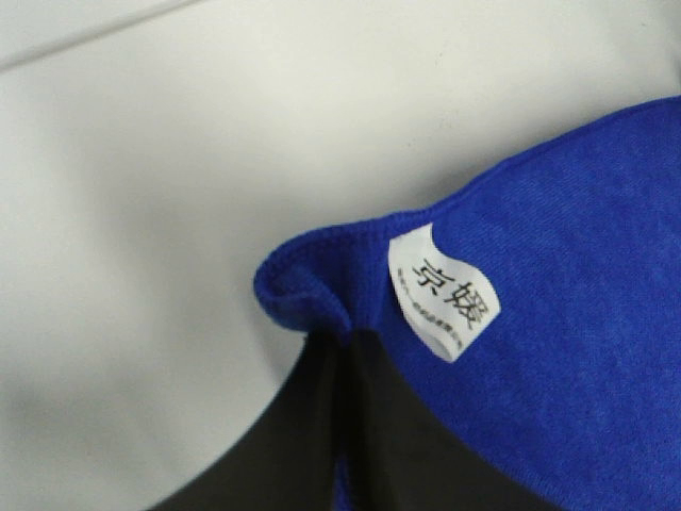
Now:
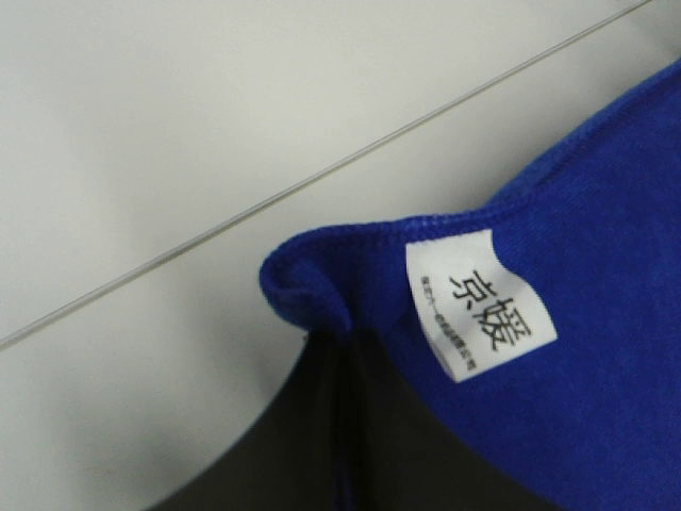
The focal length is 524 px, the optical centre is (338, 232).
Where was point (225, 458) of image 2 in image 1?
on the gripper
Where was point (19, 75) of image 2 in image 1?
out of view
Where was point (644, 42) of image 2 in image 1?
out of view
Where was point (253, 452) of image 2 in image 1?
on the gripper
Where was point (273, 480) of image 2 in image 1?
on the gripper
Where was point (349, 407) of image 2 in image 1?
on the gripper
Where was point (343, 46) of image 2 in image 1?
out of view
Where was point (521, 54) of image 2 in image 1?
out of view
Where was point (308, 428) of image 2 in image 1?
on the gripper
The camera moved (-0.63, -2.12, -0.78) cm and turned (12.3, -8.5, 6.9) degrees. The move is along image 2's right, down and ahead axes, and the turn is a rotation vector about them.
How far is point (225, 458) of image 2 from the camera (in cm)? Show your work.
Same point in image 1: it moves with the camera, so can't triangulate
Estimated depth ≈ 7.1 cm
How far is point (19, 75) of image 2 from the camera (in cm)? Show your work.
Same point in image 1: out of view, so can't triangulate
Estimated depth ≈ 26.3 cm
